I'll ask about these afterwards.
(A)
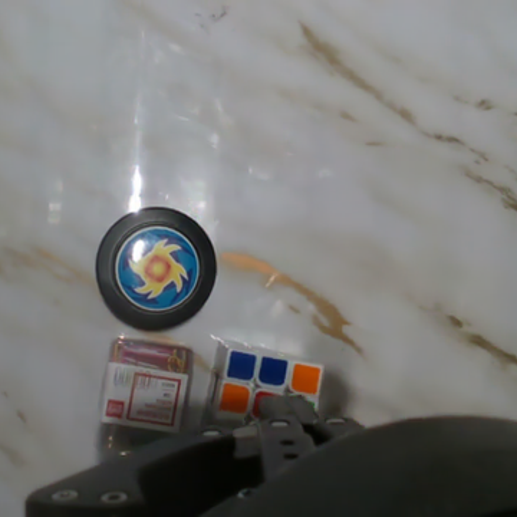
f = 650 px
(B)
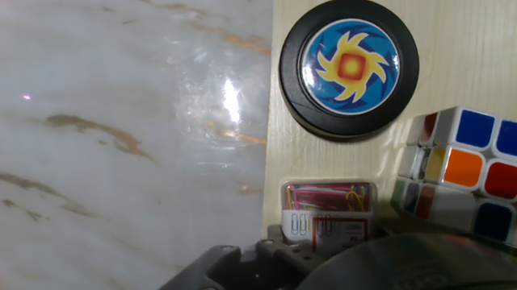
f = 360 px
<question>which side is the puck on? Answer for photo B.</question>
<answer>Right.</answer>
